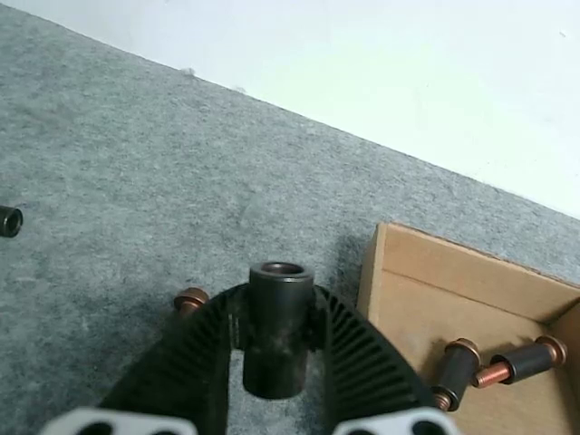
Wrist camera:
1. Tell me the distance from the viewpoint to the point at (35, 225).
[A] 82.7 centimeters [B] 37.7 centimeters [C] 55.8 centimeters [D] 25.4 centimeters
D
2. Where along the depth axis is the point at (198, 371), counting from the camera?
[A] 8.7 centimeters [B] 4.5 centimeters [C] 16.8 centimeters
A
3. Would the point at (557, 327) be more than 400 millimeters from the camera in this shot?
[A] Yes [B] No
B
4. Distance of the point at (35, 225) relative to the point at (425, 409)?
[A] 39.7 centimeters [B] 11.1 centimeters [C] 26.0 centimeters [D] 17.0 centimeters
C
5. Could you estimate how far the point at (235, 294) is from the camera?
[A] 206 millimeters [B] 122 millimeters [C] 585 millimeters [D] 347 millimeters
B
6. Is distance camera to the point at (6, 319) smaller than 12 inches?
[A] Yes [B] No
A
